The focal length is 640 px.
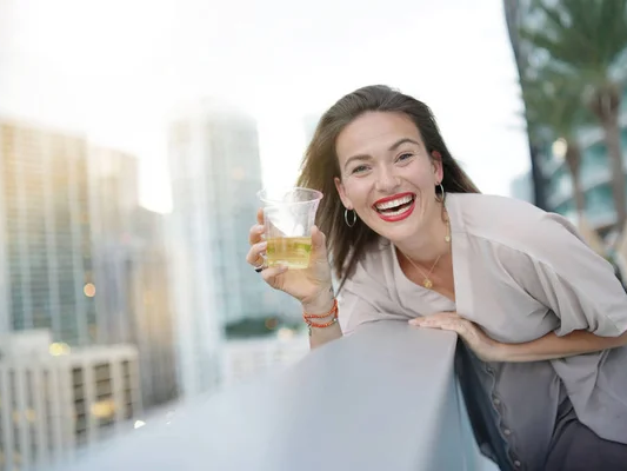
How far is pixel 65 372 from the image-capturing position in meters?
43.6

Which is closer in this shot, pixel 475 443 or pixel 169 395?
pixel 475 443

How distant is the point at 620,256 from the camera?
245 inches

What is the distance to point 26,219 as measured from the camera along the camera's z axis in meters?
44.0

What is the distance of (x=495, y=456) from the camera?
1364 millimetres

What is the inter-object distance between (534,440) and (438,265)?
0.40 m

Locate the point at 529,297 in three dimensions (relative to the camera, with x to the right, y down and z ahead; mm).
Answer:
(398, 114, 1162)

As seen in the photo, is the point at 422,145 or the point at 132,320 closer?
the point at 422,145

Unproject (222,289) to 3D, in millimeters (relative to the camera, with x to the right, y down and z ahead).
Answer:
(-6761, 3997, 47672)

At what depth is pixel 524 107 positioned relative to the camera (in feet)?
42.9

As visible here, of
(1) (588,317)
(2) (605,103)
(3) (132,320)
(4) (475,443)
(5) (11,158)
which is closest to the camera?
(1) (588,317)

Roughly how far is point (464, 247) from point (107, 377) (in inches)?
1942

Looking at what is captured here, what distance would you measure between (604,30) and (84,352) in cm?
4406

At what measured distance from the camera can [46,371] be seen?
4232 centimetres

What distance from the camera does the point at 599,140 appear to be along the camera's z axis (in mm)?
23856

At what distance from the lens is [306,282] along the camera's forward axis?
140 cm

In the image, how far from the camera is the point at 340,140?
143 centimetres

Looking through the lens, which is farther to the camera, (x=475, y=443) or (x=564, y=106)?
(x=564, y=106)

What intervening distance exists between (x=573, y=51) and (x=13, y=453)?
144 feet

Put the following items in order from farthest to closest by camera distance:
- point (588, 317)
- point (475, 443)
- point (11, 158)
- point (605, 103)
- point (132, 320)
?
point (132, 320)
point (11, 158)
point (605, 103)
point (475, 443)
point (588, 317)

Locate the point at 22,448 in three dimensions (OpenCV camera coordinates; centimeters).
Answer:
(-1963, 1435, 4339)

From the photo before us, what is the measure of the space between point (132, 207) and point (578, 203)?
148 ft

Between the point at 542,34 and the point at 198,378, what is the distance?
4630cm
